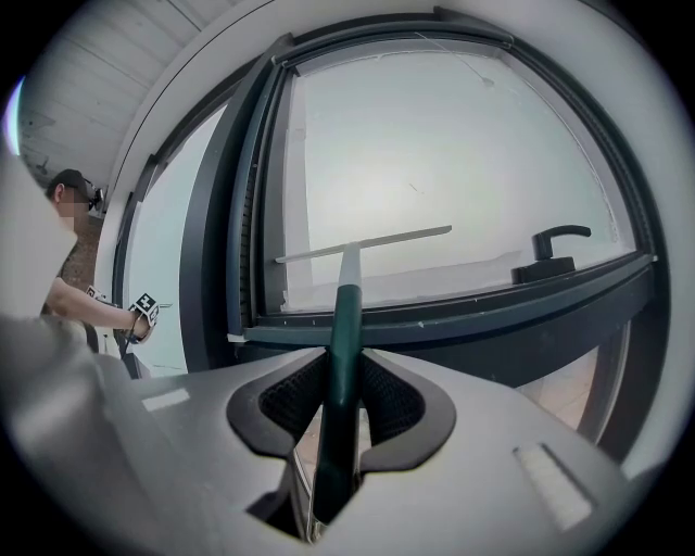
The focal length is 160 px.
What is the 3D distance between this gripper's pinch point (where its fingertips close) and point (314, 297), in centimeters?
13.7

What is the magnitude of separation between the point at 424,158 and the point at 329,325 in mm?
280

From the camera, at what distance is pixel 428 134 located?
0.719 ft

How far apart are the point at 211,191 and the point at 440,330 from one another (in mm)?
312

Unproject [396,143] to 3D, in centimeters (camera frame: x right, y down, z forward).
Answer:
(8.2, -21.8, 23.2)

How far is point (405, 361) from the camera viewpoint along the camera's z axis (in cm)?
8.1

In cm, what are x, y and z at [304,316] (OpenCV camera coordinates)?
(-4.9, 4.9, 17.7)

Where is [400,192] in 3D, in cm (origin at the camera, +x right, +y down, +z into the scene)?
(7.6, -11.7, 22.2)

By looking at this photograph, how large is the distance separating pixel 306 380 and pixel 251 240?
18.6 centimetres

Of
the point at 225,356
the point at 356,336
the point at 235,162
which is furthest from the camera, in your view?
the point at 235,162

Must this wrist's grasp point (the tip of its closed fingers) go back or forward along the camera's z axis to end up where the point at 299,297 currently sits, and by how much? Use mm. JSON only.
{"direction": "forward", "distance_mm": 134}

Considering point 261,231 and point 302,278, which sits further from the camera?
point 302,278

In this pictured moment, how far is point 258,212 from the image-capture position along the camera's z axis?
8.31 inches

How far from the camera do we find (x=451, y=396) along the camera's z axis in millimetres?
47

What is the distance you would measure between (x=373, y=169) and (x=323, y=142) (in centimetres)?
12.8

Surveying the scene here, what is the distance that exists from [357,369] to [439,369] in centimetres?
5.1

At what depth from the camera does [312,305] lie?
23.5cm

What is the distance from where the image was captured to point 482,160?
19.2cm

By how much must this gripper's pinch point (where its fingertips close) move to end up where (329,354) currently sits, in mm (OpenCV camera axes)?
(-5, 2, -4)

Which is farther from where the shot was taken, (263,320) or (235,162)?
(235,162)

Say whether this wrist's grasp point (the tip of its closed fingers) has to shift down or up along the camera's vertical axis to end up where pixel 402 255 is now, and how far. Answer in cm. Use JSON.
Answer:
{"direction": "up", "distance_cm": 7.5}

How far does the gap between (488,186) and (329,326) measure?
297 millimetres

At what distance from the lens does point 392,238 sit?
21.8 cm

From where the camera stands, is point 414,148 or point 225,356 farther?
point 414,148

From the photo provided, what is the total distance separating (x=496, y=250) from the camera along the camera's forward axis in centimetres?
17.9

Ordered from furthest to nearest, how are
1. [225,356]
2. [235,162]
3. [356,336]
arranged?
[235,162] → [225,356] → [356,336]

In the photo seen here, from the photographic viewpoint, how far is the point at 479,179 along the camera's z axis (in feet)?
0.631
